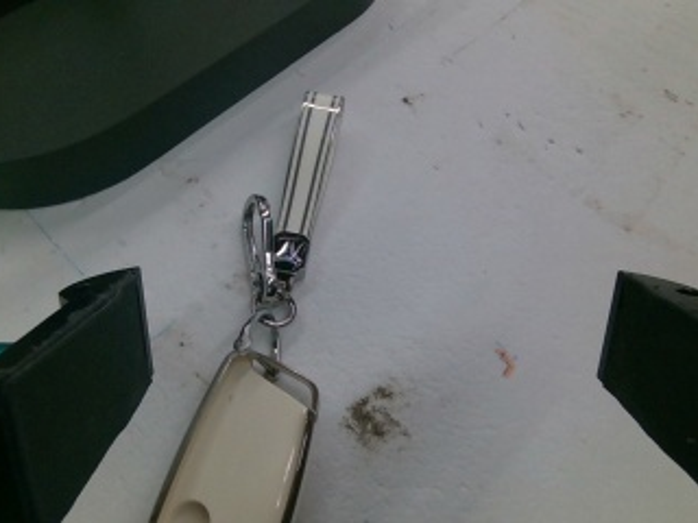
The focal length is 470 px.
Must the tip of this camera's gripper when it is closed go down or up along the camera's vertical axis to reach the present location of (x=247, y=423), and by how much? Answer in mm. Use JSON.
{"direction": "down", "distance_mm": 47}

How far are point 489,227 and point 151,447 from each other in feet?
0.529

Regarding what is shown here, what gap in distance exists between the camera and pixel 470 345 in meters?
0.186

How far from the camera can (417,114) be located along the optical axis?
0.241 meters

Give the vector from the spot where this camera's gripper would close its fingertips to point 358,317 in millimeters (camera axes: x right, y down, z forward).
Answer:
(-1, 16, 74)

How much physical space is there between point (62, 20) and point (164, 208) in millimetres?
141

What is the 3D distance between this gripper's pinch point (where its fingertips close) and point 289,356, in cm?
7.6

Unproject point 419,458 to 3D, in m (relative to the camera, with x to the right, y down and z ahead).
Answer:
(0.024, 0.068, 0.165)

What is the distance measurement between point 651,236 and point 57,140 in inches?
10.82

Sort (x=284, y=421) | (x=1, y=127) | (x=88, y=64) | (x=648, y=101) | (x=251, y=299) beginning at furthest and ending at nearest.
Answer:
(x=648, y=101)
(x=88, y=64)
(x=1, y=127)
(x=251, y=299)
(x=284, y=421)

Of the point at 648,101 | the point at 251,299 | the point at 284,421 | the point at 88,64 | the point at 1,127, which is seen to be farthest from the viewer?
the point at 648,101

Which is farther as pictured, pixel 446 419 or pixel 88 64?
pixel 88 64

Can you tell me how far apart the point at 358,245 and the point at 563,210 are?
0.097m

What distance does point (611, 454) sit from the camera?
172 millimetres

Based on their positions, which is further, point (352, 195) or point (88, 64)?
point (88, 64)

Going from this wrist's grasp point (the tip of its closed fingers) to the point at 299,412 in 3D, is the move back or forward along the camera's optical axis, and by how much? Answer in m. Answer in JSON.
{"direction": "forward", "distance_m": 0.045}

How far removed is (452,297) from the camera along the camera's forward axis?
195mm

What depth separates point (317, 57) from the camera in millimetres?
254

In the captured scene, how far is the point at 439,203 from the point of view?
0.709 ft

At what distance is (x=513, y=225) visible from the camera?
0.703 feet

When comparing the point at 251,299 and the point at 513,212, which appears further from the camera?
the point at 513,212

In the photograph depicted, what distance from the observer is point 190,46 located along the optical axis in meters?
0.249

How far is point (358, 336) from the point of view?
0.183 meters

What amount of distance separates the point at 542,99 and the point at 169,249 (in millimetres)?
204

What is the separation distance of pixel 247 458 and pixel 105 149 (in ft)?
0.438

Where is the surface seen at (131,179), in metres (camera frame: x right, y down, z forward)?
(-0.098, -0.037, 0.207)

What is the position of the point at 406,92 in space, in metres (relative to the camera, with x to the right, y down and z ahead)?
(0.030, -0.088, 0.248)
